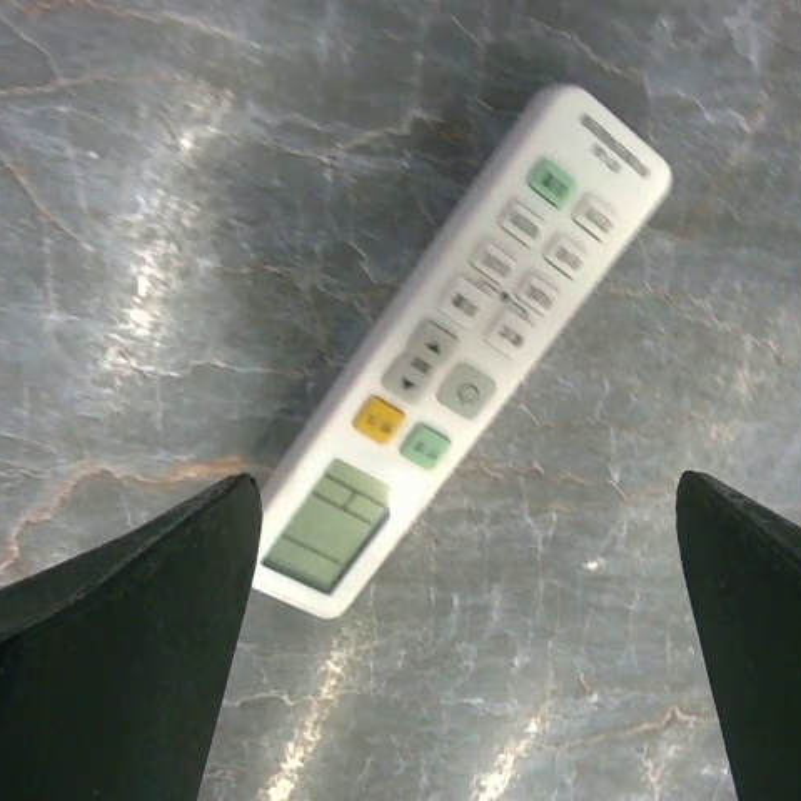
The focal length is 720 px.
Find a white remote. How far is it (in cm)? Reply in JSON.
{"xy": [569, 187], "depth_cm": 16.2}
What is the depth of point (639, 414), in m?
0.213
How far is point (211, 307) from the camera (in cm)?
17.9
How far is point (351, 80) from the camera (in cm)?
16.4
